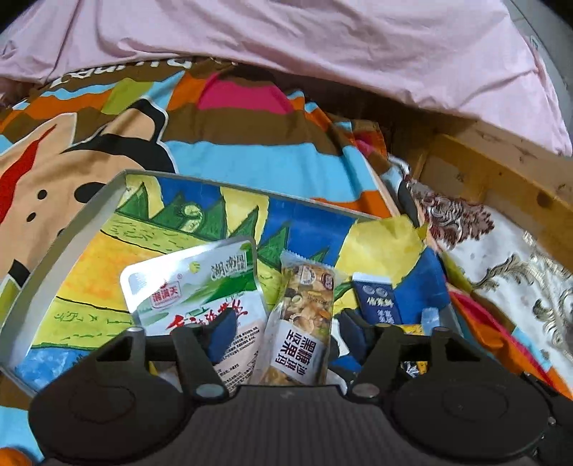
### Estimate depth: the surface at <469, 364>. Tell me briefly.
Roughly 0.061 meters from the viewpoint.

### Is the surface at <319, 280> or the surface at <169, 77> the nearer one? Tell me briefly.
It looks like the surface at <319, 280> is nearer.

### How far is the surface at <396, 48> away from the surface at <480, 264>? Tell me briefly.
The distance is about 0.406 meters.

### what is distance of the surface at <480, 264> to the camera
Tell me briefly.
0.275 meters.

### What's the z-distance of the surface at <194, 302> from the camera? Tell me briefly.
Maybe 0.168 meters.

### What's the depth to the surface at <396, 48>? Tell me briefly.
About 0.359 meters.

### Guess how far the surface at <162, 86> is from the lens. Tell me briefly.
About 0.312 meters from the camera.

